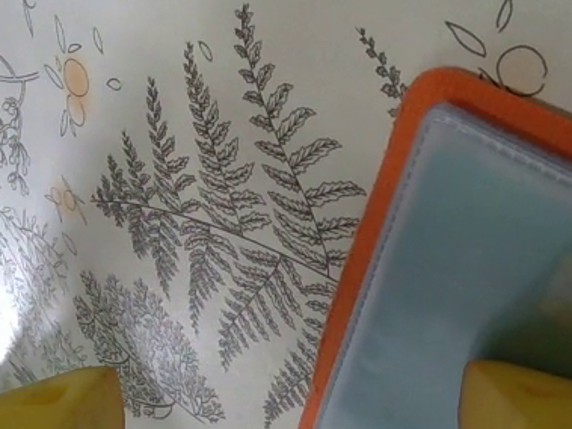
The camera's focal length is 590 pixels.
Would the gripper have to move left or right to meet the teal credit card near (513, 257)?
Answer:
right
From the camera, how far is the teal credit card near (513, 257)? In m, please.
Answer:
0.083 meters
